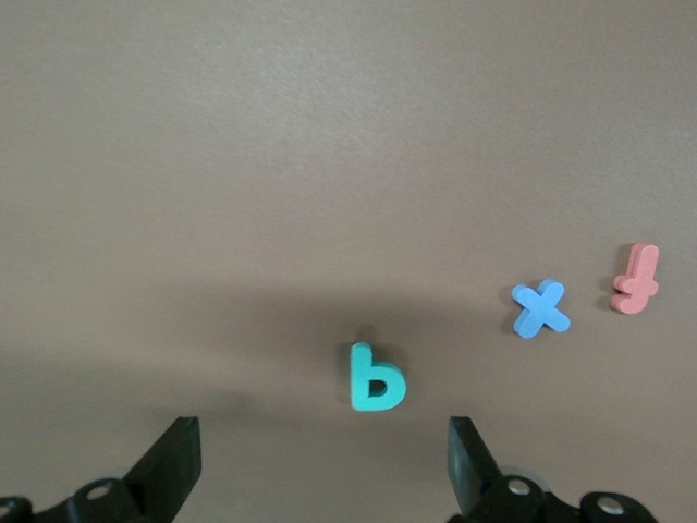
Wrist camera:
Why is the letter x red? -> The letter x is actually blue, not red.
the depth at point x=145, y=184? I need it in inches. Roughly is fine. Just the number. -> 7
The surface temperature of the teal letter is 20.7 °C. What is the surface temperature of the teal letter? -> 20.7 °C
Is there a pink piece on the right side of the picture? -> Yes, there is.
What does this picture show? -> A teal letter b, a blue x and a pink letter-like piece are on a plain greyish-beige surface, with two black gripper fingers at the bottom edge.
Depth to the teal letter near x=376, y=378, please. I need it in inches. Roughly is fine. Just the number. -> 7
